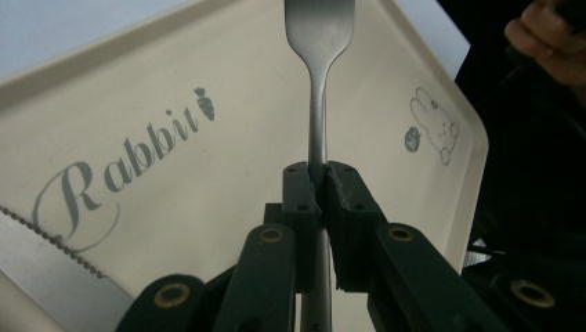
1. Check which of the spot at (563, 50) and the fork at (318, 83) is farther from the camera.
the spot at (563, 50)
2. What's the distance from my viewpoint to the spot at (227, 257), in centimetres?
15.1 centimetres
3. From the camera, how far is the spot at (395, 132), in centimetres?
26.5 centimetres
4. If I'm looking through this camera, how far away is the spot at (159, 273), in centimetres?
13.2 centimetres
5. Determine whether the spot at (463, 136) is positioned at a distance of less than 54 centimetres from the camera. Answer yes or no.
yes
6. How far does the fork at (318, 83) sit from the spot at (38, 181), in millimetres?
117 millimetres
